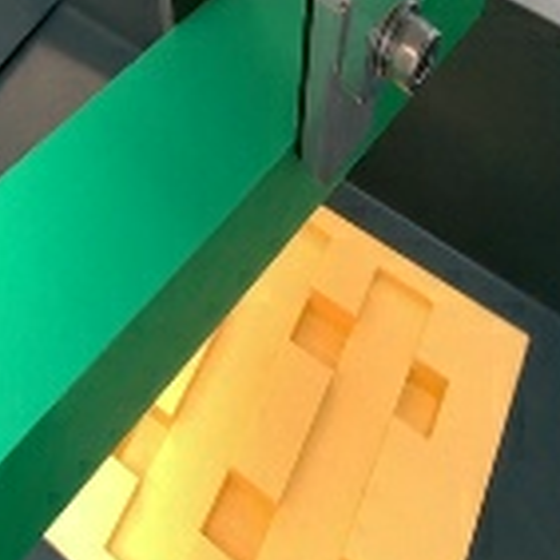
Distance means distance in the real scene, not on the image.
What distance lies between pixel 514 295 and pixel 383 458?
17.1 cm

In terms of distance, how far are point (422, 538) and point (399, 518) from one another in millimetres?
14

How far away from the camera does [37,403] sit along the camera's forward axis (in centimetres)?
10.0

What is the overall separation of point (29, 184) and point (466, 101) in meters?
0.350

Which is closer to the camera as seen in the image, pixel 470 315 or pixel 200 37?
pixel 200 37

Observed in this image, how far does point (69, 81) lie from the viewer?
531 millimetres

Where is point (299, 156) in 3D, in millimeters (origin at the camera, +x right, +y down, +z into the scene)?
(4, -21, 138)

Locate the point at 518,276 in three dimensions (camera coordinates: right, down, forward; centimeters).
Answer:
(17.5, -0.3, 47.3)

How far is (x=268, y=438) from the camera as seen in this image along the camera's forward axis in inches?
14.58

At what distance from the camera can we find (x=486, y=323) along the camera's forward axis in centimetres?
40.7

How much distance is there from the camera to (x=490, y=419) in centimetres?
38.3

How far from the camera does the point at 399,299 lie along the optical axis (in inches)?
16.58

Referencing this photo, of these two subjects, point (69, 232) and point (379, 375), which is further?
point (379, 375)

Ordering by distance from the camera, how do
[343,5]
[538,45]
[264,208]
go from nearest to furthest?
[343,5], [264,208], [538,45]

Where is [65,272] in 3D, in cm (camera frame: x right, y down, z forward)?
(-4.0, -0.1, 11.2)

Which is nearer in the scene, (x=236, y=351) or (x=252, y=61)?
(x=252, y=61)

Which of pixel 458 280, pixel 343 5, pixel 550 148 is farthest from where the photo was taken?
pixel 458 280

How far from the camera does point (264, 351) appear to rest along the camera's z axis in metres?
0.401

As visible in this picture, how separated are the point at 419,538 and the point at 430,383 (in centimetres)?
7.7

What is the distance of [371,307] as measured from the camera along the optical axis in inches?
16.46

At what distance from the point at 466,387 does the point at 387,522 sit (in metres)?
0.081

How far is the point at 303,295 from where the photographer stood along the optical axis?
1.365 feet

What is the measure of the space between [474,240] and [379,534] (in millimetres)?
196
